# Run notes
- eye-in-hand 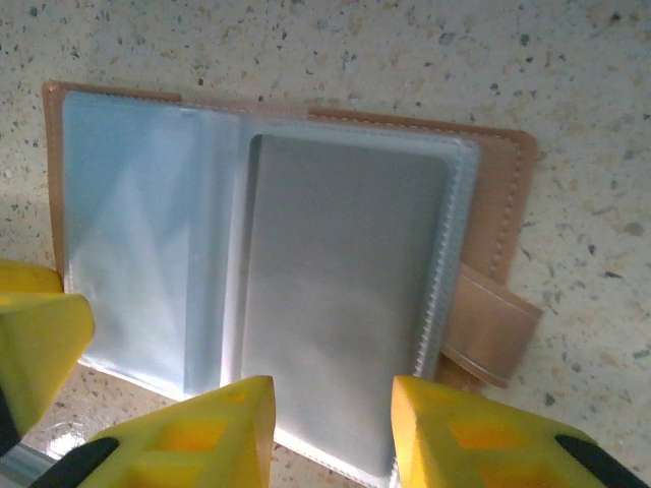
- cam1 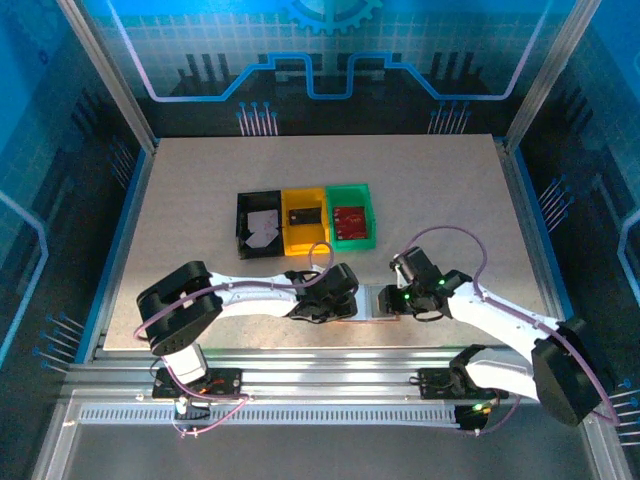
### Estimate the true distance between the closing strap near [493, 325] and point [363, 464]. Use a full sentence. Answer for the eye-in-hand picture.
Point [363, 464] lies at a distance from the closing strap near [493, 325] of about 2.3 inches.

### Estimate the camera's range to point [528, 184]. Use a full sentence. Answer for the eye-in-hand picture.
The distance from the camera to point [528, 184] is 3.8 inches.

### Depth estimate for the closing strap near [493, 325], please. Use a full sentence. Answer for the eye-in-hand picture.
The z-distance from the camera to the closing strap near [493, 325] is 4.1 inches.

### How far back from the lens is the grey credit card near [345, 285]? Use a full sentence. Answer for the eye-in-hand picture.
The grey credit card near [345, 285] lies at roughly 4.2 inches from the camera.

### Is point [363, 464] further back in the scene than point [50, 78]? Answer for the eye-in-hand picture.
No

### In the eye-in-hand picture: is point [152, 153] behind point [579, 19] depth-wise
Yes

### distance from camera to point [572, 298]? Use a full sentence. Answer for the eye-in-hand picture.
Point [572, 298] lies at roughly 3.8 inches from the camera.

